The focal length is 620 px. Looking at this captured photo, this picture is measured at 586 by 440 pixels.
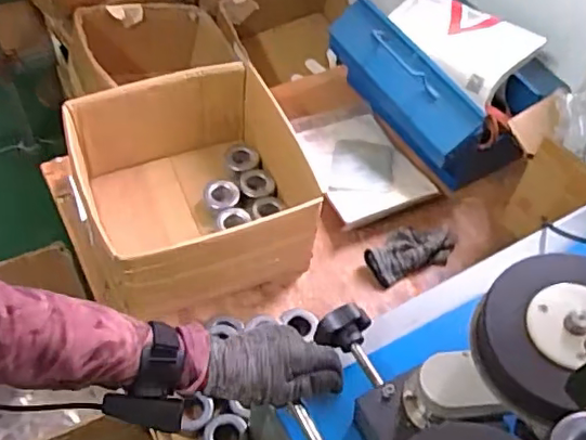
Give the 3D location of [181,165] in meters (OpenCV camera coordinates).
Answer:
(-0.197, -0.096, 1.086)

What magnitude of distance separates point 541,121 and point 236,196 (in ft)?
1.607

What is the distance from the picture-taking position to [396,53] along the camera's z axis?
1063mm

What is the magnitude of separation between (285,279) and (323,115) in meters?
0.375

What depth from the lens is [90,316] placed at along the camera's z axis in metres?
0.491

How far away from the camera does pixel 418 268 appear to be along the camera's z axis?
102.1cm

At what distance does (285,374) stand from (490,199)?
0.730 metres

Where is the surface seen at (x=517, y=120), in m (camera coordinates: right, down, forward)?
(0.345, -0.152, 0.978)

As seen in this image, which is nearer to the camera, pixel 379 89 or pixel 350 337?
pixel 350 337

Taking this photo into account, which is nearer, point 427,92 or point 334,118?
point 427,92

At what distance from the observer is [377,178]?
3.566 feet

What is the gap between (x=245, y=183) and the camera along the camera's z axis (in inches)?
42.05

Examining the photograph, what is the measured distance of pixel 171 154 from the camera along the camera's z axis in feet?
3.676

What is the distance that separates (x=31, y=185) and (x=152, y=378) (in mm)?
1578

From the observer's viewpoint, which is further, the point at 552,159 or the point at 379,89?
the point at 379,89

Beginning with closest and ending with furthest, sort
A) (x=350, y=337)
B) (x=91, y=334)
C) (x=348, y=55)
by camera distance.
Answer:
1. (x=91, y=334)
2. (x=350, y=337)
3. (x=348, y=55)

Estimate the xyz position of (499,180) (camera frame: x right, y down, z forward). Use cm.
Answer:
(37.7, -7.1, 115.0)

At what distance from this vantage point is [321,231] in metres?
1.060

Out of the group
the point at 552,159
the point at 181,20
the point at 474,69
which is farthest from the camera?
the point at 181,20

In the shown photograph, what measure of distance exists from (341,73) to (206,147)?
35.8cm

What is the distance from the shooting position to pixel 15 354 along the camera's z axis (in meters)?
0.444

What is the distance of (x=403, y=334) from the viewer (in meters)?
0.720

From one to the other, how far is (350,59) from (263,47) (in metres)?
0.505
